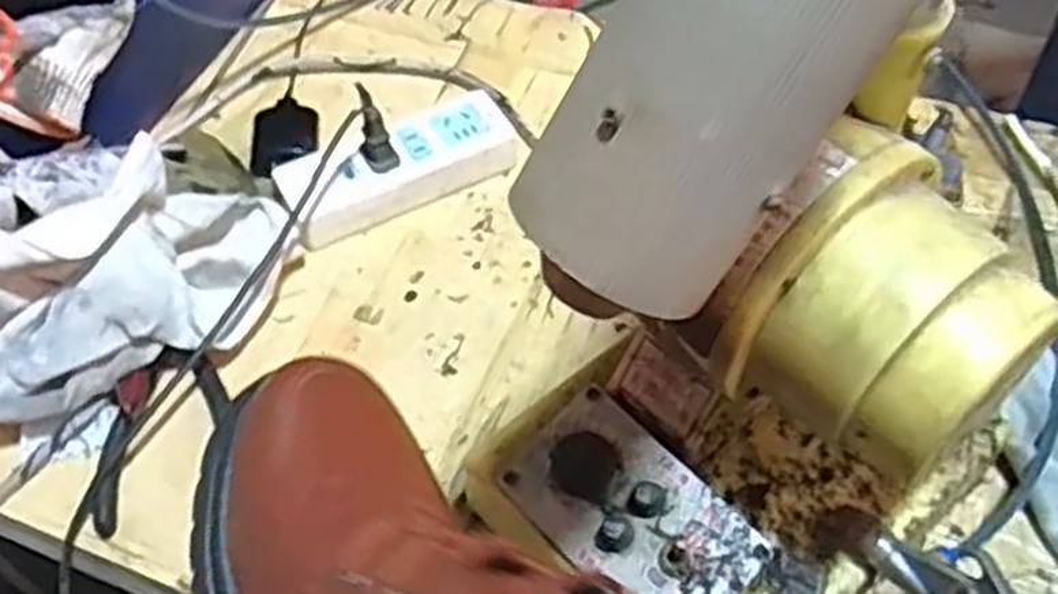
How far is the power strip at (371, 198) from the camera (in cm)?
65.3
